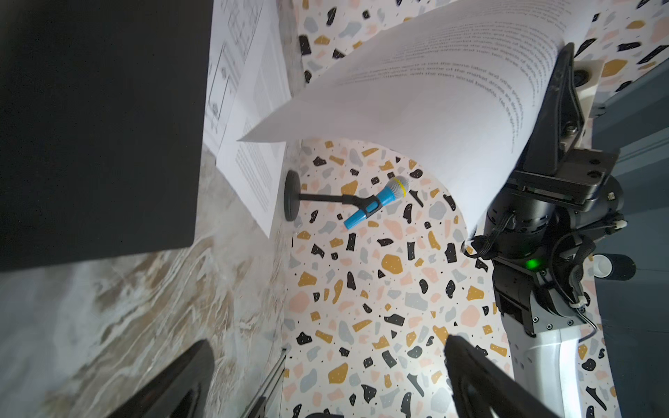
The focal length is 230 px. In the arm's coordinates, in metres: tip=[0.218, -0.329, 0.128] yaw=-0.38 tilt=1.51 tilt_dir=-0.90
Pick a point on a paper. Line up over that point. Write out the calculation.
Paper: at (491, 54)
Spot straight below the gripper: (47, 335)
Gap right in the image ≈ 0.141 m
Gap up in the image ≈ 0.046 m
Image right, in the arm's axes = (cos(yaw), sin(yaw)) = (cos(-0.38), sin(-0.38)) = (0.929, -0.371)
Image up, in the arm's axes = (-sin(yaw), cos(yaw)) = (0.371, 0.929)
Move = gap right * image right + gap up * image up = 0.141 * (0.929, -0.371) + 0.046 * (0.371, 0.929) = (0.148, -0.010) m
Target = tip + move = (0.218, -0.329) + (0.148, -0.010) = (0.366, -0.339) m
Length of the move = sqrt(0.148^2 + (-0.010)^2) = 0.148 m
Lined up before the move (within 0.02 m)? 0.148 >= 0.02, so no
